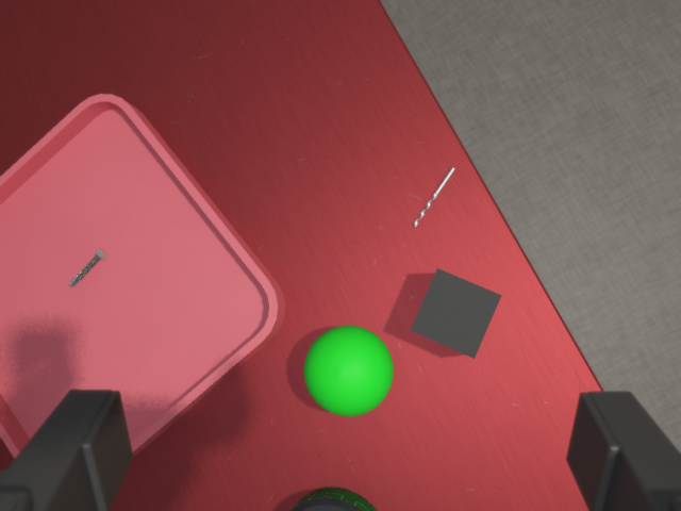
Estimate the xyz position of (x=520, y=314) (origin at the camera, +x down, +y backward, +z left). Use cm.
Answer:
(4.6, -45.8, -13.9)

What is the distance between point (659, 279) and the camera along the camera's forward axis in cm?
107.8

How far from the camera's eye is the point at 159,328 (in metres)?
0.51

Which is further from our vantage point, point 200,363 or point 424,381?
point 200,363

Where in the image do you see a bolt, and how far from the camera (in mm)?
(89, 265), 516 mm

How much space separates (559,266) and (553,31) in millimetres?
459

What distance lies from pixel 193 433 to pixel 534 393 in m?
0.28

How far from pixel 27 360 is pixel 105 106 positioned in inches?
9.26

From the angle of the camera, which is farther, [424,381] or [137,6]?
[137,6]

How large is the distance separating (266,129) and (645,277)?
856 millimetres

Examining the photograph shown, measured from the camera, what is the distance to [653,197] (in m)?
1.09

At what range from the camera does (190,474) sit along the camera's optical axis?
493 mm

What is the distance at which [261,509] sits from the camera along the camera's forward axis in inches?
18.88

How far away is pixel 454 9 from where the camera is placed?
1194mm

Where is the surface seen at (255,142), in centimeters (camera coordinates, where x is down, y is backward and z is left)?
(-9.7, -51.1, 7.3)

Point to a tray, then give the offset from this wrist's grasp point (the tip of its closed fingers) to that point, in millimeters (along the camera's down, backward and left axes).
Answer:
(136, 299), offset (2, -386, 178)

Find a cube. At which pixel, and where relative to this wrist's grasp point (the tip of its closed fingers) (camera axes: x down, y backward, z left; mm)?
(455, 313), offset (5, -293, -80)

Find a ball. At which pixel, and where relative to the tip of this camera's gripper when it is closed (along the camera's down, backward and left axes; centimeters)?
(348, 371), offset (4.4, -28.4, -0.4)

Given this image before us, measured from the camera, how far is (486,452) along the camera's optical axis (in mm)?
453

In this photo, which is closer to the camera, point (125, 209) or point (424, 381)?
point (424, 381)

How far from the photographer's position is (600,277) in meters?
1.10
